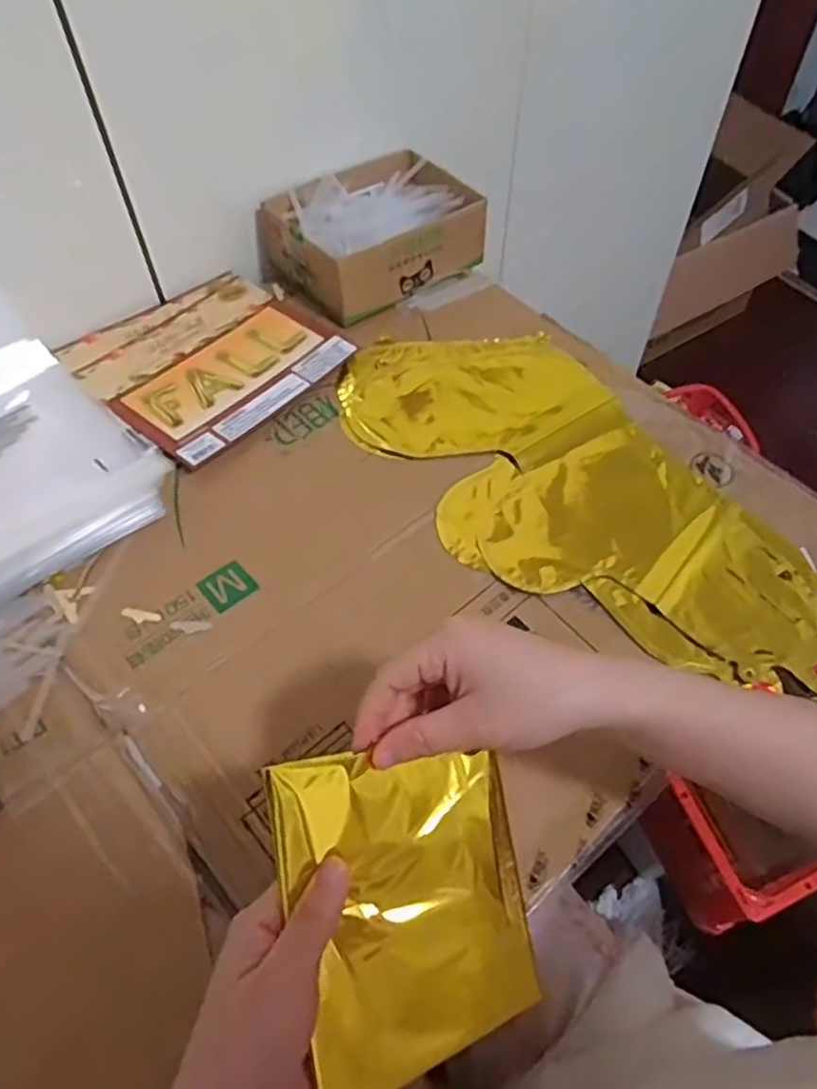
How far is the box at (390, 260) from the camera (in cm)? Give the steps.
Edges: (265, 279), (484, 197)
Physical size ≈ 23.4 cm
Size in the image = √((484 - 265)² + (279 - 197)²) = 234 px
Focal length ≈ 710 px
Distance = focal length · physical size / size in the image = 710 · 23.4 / 234 = 71.0 cm
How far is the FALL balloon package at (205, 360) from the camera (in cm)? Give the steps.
Edges: (56, 354), (355, 348)
Physical size ≈ 26.4 cm
Size in the image = √((355 - 56)² + (354 - 348)²) = 299 px
Distance = focal length · physical size / size in the image = 710 · 26.4 / 299 = 62.7 cm
